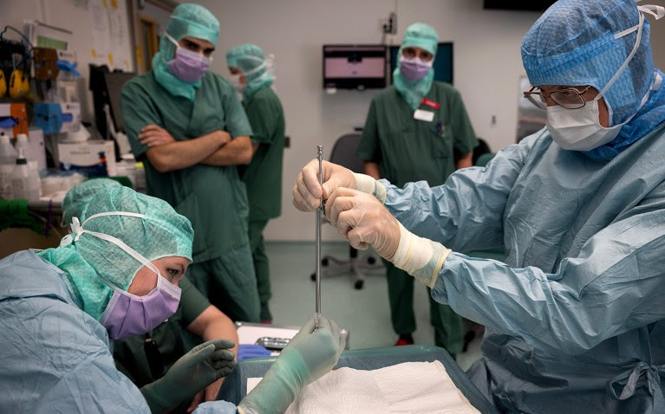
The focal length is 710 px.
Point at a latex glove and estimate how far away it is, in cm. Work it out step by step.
Position in the image: (384, 235)
Edge pixels: (329, 198), (440, 270)
Apparent size = sqrt((440 - 329)^2 + (270 - 198)^2) = 132 px
True size: about 23.6 cm
Depth = focal length * true size / apparent size = 710 * 23.6 / 132 = 126.9 cm
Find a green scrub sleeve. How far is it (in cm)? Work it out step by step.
Position in the image: (137, 114)
Edge pixels: (134, 81), (140, 158)
Apparent size = sqrt((140 - 134)^2 + (158 - 81)^2) = 77 px
True size: about 24.0 cm
Depth = focal length * true size / apparent size = 710 * 24.0 / 77 = 221.3 cm
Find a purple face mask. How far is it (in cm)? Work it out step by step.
Position in the image: (140, 310)
Edge pixels: (104, 326), (179, 292)
Apparent size = sqrt((179 - 104)^2 + (326 - 292)^2) = 82 px
True size: about 15.5 cm
Depth = focal length * true size / apparent size = 710 * 15.5 / 82 = 134.2 cm
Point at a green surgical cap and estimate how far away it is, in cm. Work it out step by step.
Position in the image: (110, 255)
Edge pixels: (68, 278), (172, 209)
Apparent size = sqrt((172 - 68)^2 + (278 - 209)^2) = 125 px
True size: about 22.9 cm
Depth = focal length * true size / apparent size = 710 * 22.9 / 125 = 130.1 cm
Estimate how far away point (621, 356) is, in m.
1.245
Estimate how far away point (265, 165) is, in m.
3.133
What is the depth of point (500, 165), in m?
1.553
